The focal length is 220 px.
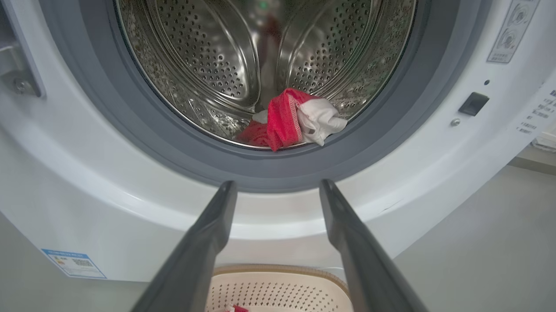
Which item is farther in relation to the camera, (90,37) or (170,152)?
(170,152)

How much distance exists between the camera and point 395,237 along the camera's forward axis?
0.35m

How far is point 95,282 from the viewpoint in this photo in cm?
40.6

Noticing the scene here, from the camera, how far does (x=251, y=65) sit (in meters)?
0.53

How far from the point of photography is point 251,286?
392 millimetres

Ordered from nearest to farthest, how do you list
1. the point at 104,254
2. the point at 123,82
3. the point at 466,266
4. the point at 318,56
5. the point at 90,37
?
the point at 90,37 → the point at 123,82 → the point at 104,254 → the point at 318,56 → the point at 466,266

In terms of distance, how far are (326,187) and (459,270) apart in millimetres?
861

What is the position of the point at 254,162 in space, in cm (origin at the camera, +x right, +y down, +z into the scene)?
(-3.2, 1.0, 29.6)

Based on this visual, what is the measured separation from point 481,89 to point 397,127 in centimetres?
8.6

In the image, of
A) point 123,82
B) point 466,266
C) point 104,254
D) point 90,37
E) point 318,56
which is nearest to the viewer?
point 90,37

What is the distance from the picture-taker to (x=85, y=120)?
19.9 cm

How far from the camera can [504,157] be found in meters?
0.24

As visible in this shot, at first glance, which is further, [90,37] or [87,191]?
[87,191]

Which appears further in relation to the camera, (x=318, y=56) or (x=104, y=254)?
(x=318, y=56)

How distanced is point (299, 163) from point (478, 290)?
77.1 cm

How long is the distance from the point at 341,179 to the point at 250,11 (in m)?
0.42

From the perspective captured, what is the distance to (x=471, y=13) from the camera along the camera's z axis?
162mm

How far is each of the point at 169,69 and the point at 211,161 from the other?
367mm

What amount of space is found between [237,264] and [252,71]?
0.44 metres

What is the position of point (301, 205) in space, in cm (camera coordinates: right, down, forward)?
(3.5, 7.1, 30.3)

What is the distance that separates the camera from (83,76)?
0.17 meters

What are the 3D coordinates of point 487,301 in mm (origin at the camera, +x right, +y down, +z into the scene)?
(625, 434, 569)

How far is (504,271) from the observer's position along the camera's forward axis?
2.190 ft
